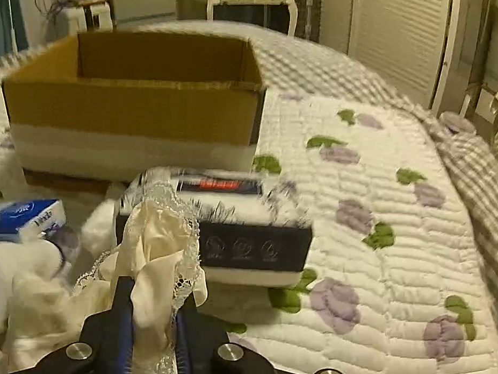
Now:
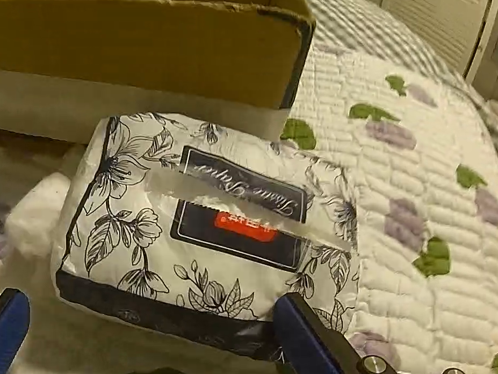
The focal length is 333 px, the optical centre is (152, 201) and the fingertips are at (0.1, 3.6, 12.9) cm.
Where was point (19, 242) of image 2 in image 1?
[90, 244]
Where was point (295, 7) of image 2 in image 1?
[254, 78]
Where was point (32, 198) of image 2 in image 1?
[97, 215]
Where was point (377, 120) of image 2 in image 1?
[329, 146]
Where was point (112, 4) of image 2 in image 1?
[133, 88]
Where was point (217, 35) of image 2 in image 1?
[204, 104]
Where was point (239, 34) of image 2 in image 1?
[219, 103]
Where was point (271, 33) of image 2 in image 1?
[239, 100]
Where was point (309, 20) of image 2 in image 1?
[262, 88]
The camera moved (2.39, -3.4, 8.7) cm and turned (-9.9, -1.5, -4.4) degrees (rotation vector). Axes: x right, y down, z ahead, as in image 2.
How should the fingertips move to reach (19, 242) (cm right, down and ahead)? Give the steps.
Match in image 1: (90, 244)
Lens distortion: too large to triangulate
Depth: about 14.2 cm
Right of the camera: about -6.1 cm
Down from the camera: about 1.9 cm
Offset = (right, down, depth) - fingertips = (-6.1, 1.9, 14.2) - (0.1, 3.6, 12.9) = (-6.2, -1.7, 1.3) cm
Between the fingers? no
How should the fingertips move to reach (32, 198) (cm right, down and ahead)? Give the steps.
Match in image 1: (97, 215)
Lens distortion: small
Corrected for the turn = (97, 215) rotated by (9.9, 1.5, 4.4) degrees = (107, 153)
Disparity in x = 107 - 32 = 75 px
Pixels from centre = 107 - 152 = -45 px
Depth = (focal length * move right - pixels from centre * move ahead) / disparity = (333 * 2.39 - (-45) * 8.7) / 75 = (795.87 - (-391.5)) / 75 = 1187.37 / 75 = 15.8 cm
Right of the camera: about -6.0 cm
Down from the camera: about -0.2 cm
Offset = (right, down, depth) - fingertips = (-6.0, -0.2, 15.8) - (0.1, 3.6, 12.9) = (-6.1, -3.8, 2.9) cm
Between the fingers? no
